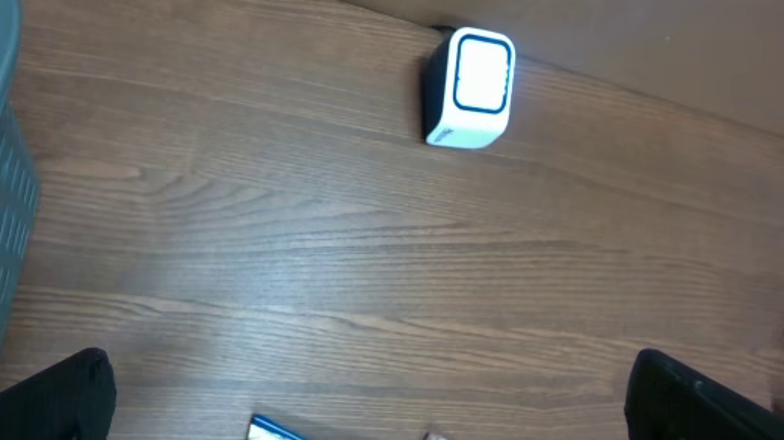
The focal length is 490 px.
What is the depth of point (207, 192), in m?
0.498
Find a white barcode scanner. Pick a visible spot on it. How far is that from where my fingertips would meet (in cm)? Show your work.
Where the fingertips would meet: at (357, 376), depth ~ 9.5 cm
White barcode scanner: at (469, 73), depth ~ 55.4 cm
Ahead = object depth - fingertip depth = 55.4 - 9.5 = 45.9 cm
Right of the fingertips ~ 12.2 cm
Down from the fingertips ~ -18.0 cm
Straight-line distance = sqrt(ahead**2 + right**2 + down**2) = sqrt(45.9**2 + 12.2**2 + (-18.0)**2) = 50.8 cm
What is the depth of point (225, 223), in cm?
49.9
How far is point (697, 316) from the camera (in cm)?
72.6
